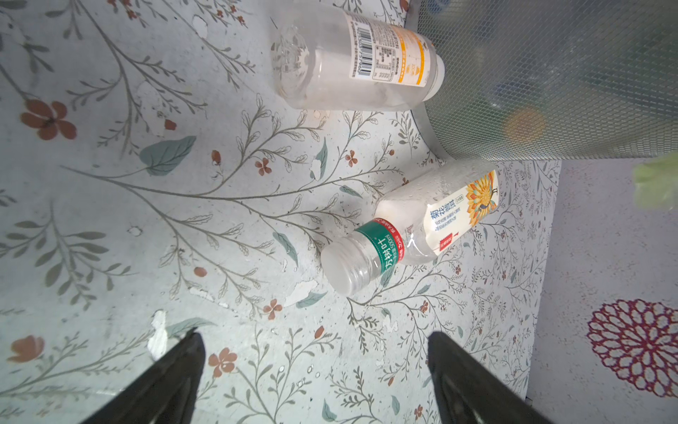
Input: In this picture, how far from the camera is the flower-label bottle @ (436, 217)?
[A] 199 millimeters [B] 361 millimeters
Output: A
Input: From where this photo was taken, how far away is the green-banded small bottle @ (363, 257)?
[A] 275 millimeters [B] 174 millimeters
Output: B
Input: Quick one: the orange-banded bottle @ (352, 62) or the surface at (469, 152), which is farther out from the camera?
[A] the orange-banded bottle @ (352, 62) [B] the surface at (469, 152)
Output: B
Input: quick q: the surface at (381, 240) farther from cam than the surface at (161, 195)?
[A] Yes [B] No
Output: A
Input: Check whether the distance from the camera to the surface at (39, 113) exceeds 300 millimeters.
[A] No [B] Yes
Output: A
